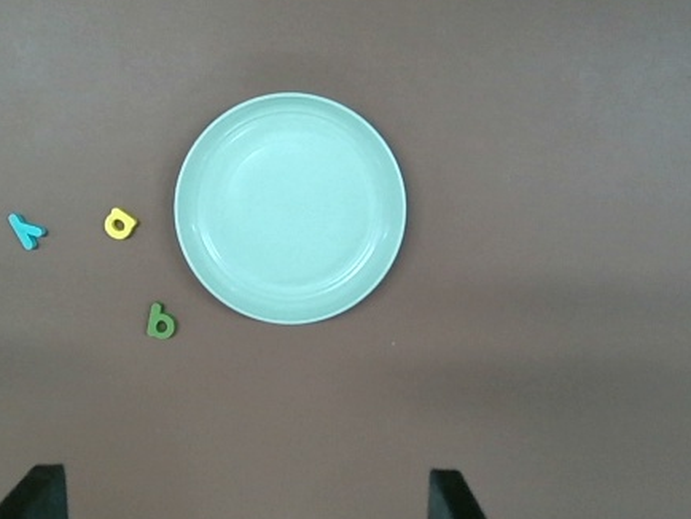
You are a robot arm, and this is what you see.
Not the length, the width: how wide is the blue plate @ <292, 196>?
around 197 mm

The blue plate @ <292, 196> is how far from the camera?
around 545 mm

